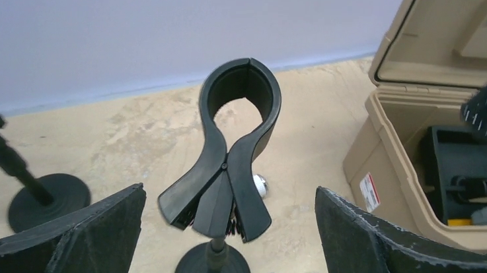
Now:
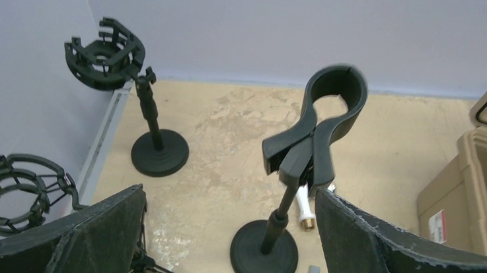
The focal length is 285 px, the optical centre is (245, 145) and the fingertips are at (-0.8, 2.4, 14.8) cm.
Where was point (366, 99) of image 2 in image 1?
[278, 101]
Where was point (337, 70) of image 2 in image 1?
[234, 72]
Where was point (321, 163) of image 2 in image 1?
[248, 205]
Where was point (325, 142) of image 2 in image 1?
[245, 172]
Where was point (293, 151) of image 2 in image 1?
[207, 198]
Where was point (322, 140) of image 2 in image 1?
[240, 171]
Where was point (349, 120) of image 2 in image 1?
[266, 132]
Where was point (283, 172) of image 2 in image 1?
[200, 232]
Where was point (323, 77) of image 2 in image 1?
[218, 82]
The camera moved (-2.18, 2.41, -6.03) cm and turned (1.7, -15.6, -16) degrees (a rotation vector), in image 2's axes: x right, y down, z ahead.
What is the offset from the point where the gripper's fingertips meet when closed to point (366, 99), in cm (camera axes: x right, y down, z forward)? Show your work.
In image 1: (278, 101)
Lens distortion: small
Corrected for the turn = (278, 101) rotated by (-1.7, 15.6, 16) degrees = (371, 129)
Shift in y = 129 - 99 = 30 px
Pixels from centre = 129 - 145 = -16 px
Depth = (focal length * move down - pixels from centre * move ahead) / shift = (285 * 2.41 - (-16) * (-6.03)) / 30 = (686.85 - 96.48) / 30 = 590.37 / 30 = 19.7 cm
Right of the camera = (x - centre x) * depth / focal length = (366 - 245) * 19.7 / 285 = 8.4 cm
Down from the camera = (y - centre y) * depth / focal length = (99 - 145) * 19.7 / 285 = -3.2 cm
From the fingertips = (right, down, depth) - fingertips = (8.4, -3.2, 19.7) - (-0.8, 2.4, 14.8) = (9.2, -5.6, 4.9) cm
If I closed now, would that point be between the fingertips? no
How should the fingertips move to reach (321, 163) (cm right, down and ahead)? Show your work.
In image 1: (248, 205)
Lens distortion: small
Corrected for the turn = (248, 205) rotated by (-1.7, 15.6, 16) degrees = (308, 225)
Shift in y = 225 - 163 = 62 px
Pixels from centre = 225 - 145 = 80 px
Depth = (focal length * move down - pixels from centre * move ahead) / shift = (285 * 2.41 - 80 * (-6.03)) / 62 = (686.85 - (-482.4)) / 62 = 1169.25 / 62 = 18.9 cm
Right of the camera = (x - centre x) * depth / focal length = (321 - 245) * 18.9 / 285 = 5.0 cm
Down from the camera = (y - centre y) * depth / focal length = (163 - 145) * 18.9 / 285 = 1.2 cm
From the fingertips = (right, down, depth) - fingertips = (5.0, 1.2, 18.9) - (-0.8, 2.4, 14.8) = (5.8, -1.2, 4.1) cm
If I closed now, would that point be between the fingertips? no
